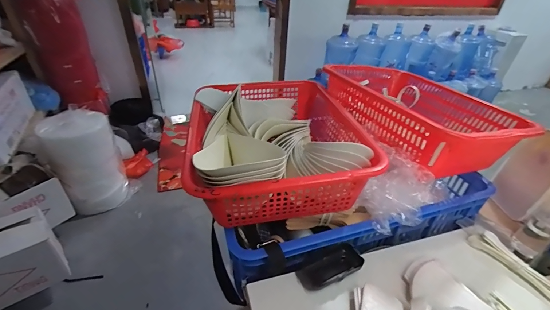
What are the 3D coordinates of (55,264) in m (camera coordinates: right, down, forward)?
(-0.810, 0.405, 0.987)

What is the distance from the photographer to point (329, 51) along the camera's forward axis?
198.1 cm

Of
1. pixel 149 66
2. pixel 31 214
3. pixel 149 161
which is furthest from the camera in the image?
pixel 149 66

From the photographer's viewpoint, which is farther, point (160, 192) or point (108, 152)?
point (160, 192)

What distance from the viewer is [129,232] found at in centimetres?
144.2

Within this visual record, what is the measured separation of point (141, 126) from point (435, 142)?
175.6 centimetres

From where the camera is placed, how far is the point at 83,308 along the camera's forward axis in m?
1.04

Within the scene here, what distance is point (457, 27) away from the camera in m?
2.10

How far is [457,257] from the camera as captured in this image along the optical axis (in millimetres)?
521

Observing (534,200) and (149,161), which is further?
(149,161)

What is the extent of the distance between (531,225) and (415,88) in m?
0.44

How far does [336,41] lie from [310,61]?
30.2 centimetres

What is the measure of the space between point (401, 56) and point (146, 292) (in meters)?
2.33

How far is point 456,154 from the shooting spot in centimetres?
48.1

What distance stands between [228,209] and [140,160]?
60.57 inches

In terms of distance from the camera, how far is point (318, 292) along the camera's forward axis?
1.456ft

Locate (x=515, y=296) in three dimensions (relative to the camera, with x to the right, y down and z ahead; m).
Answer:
(0.414, 0.243, 0.460)

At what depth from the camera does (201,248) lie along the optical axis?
1.30 meters

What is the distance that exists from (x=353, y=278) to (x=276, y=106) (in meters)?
0.41

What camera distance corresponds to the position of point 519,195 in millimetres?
606

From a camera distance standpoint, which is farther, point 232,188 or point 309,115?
point 309,115

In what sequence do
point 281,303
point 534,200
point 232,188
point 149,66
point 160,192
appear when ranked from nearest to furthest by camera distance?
point 232,188
point 281,303
point 534,200
point 160,192
point 149,66

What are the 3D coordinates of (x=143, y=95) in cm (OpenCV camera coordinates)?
(-94.7, -42.7, 192.8)
